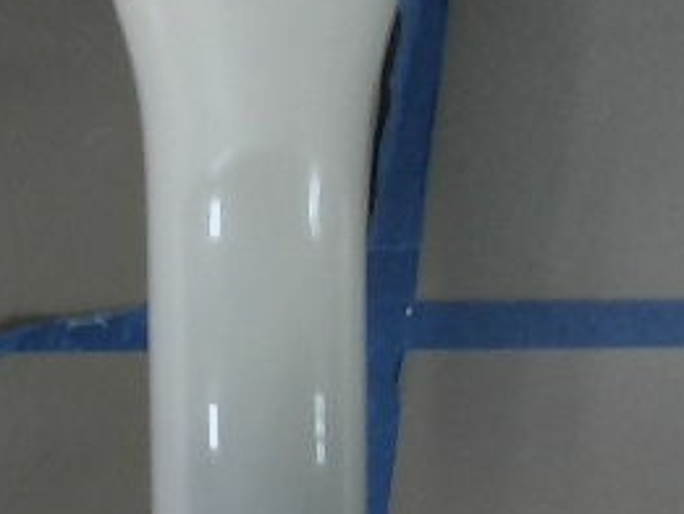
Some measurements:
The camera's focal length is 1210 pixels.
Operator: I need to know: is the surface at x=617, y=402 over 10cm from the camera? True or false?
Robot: True
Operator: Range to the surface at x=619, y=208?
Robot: In this image, the depth of the surface at x=619, y=208 is roughly 22.9cm.
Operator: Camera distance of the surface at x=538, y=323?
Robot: In camera coordinates, the surface at x=538, y=323 has a depth of 23.4cm.
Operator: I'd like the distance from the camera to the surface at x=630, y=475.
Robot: The surface at x=630, y=475 lies at roughly 25.2cm from the camera.
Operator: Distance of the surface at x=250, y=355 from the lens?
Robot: Looking through the camera, the surface at x=250, y=355 is about 12.3cm away.
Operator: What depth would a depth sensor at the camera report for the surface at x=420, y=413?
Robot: The camera's distance to the surface at x=420, y=413 comes out to 23.6cm.
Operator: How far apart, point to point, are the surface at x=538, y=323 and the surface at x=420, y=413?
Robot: Between the surface at x=538, y=323 and the surface at x=420, y=413, the distance is 2.8cm.
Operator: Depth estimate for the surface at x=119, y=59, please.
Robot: The camera sees the surface at x=119, y=59 at a depth of 19.7cm.
